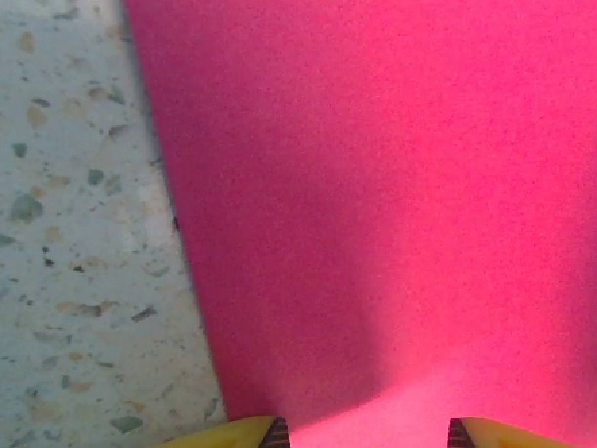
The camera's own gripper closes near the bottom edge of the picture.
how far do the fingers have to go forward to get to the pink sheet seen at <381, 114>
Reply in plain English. Projected onto the approach axis, the distance from the fingertips to the pink sheet seen at <381, 114> comes to 2.2cm.
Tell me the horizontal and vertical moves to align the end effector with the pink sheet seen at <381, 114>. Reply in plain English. You point straight at the pink sheet seen at <381, 114> after moving 0.2cm to the right and 5.3cm up.
